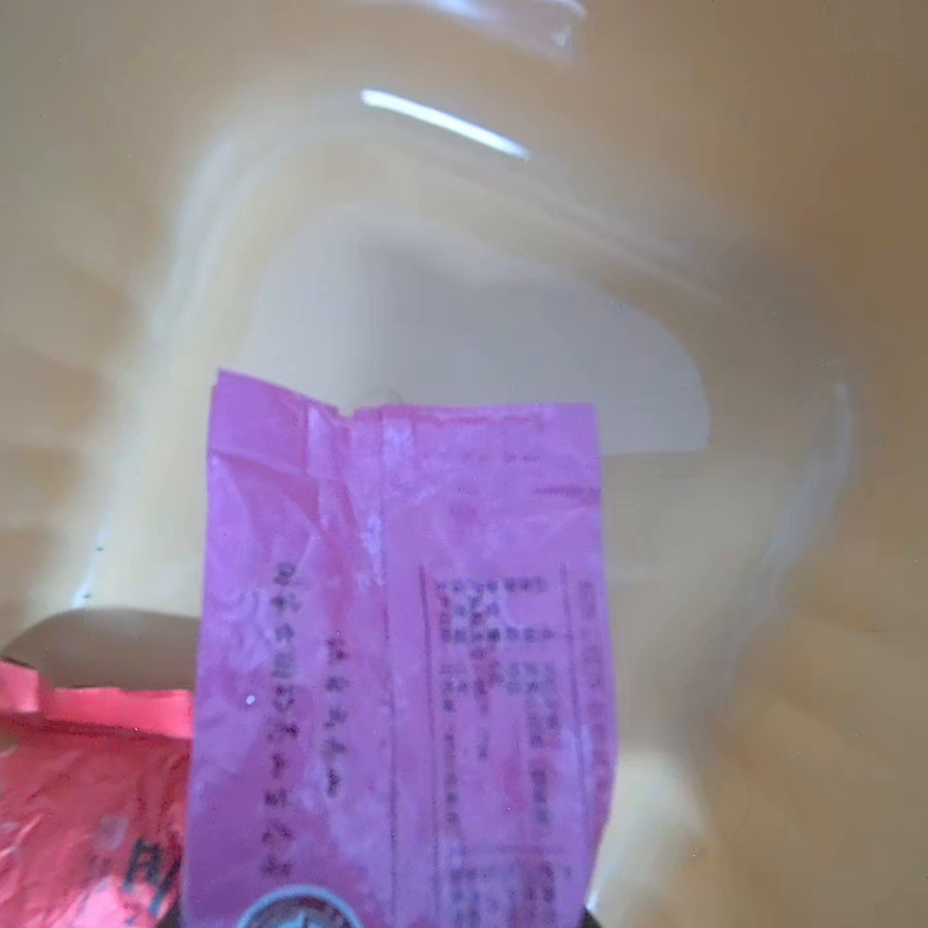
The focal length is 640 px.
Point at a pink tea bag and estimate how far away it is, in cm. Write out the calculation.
Position in the image: (395, 681)
Edge pixels: (192, 750), (613, 775)
Size in pixels = sqrt((613 - 192)^2 + (775 - 750)^2) = 422 px
True size: about 4.7 cm
Depth = focal length * true size / size in pixels = 640 * 4.7 / 422 = 7.1 cm
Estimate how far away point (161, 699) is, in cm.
12.7
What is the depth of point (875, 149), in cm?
8.9
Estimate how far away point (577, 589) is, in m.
0.076
